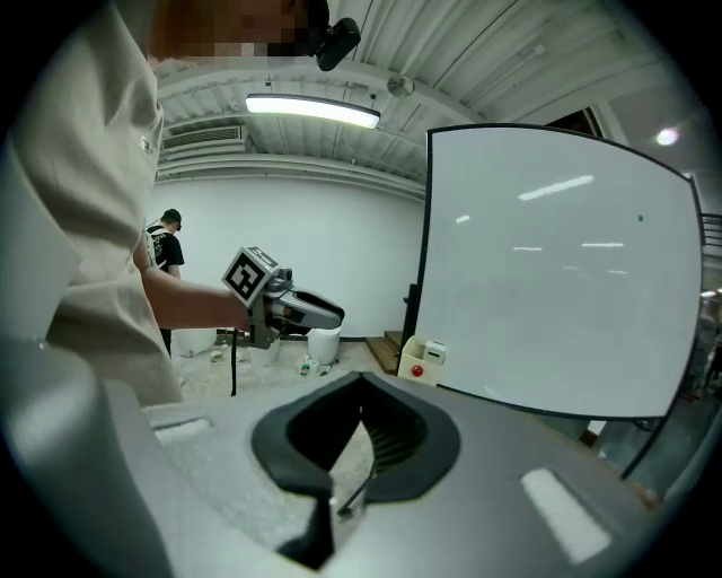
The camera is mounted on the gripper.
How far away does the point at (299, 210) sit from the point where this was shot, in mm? Maybe 2296 millimetres.
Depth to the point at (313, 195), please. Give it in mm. The depth is 2316 millimetres.
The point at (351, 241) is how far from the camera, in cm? I'd say 255.2 centimetres.
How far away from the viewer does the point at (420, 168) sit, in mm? 2262 millimetres, roughly.
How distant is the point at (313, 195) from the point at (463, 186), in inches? That's roughly 94.8 inches.
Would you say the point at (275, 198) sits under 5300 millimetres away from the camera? yep
